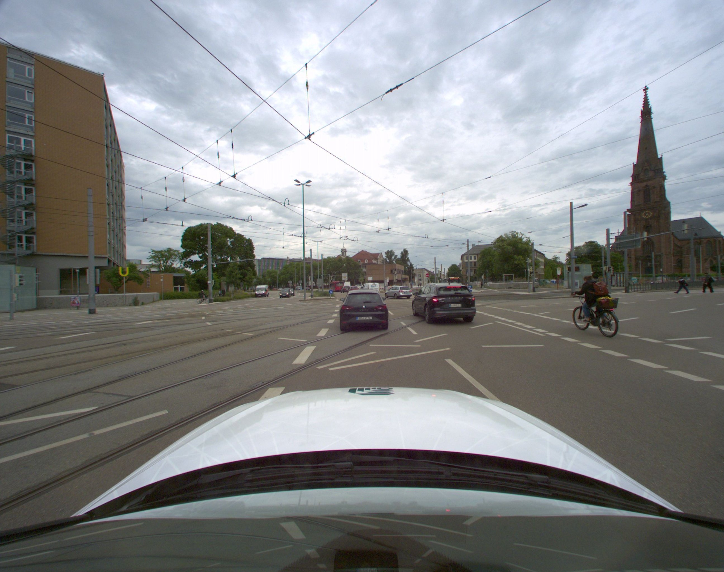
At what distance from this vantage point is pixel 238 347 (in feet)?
23.4

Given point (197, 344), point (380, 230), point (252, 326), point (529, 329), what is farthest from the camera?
point (380, 230)

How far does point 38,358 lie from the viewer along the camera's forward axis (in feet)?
21.7

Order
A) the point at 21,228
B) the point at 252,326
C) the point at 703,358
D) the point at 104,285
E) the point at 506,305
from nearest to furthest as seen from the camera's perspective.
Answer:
the point at 703,358 < the point at 252,326 < the point at 506,305 < the point at 21,228 < the point at 104,285

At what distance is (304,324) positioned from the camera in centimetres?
1118

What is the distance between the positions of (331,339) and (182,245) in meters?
79.8

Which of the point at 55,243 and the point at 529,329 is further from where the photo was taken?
the point at 55,243

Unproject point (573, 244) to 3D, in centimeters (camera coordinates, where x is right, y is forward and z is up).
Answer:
(2001, 2633, 382)

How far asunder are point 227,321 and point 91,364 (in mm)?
7245

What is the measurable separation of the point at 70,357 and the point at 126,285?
5805 cm

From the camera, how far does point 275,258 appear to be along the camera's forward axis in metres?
39.5

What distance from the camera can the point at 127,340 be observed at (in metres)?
8.67

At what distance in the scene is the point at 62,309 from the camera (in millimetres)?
25988

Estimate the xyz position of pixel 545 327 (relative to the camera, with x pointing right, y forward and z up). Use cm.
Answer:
(579, 880, -139)

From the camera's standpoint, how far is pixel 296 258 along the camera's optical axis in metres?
40.5

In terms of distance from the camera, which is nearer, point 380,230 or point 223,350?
point 223,350

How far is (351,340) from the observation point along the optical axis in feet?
25.2

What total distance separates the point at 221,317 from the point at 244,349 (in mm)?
9173

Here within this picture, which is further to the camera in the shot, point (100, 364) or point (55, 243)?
point (55, 243)

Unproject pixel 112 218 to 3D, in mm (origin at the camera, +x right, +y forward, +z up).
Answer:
(-53380, 56857, 13592)

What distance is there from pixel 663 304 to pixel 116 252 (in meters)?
88.1

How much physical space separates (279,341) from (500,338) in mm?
6119

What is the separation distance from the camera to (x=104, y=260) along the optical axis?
45984 millimetres
